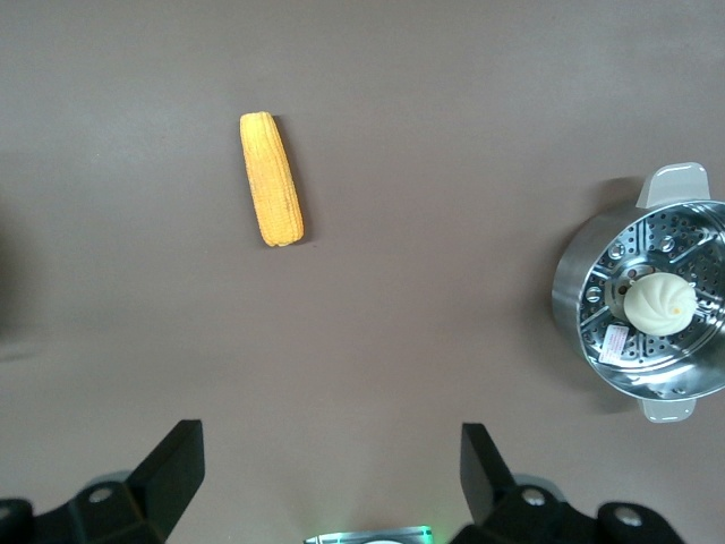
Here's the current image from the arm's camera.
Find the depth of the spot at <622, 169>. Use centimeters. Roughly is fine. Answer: 53 centimeters
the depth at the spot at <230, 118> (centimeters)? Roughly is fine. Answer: 52 centimeters
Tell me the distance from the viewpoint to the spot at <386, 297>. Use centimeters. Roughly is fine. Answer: 58 centimeters
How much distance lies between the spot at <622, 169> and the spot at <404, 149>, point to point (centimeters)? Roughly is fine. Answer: 27 centimeters
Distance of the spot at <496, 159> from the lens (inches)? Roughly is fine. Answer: 21 inches
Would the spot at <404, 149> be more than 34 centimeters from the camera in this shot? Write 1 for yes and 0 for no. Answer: 1
